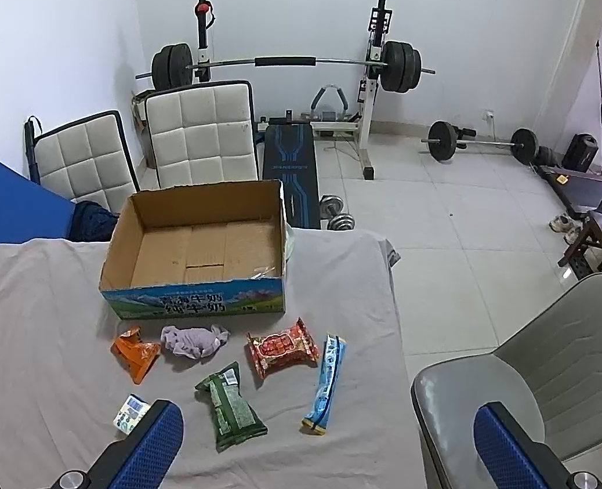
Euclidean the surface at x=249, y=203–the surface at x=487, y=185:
199 cm
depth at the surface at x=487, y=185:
216 cm
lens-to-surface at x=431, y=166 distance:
224 cm
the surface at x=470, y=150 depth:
247 cm
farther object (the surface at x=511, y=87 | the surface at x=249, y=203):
The surface at x=511, y=87
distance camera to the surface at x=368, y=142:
240 cm
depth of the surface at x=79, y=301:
63 cm
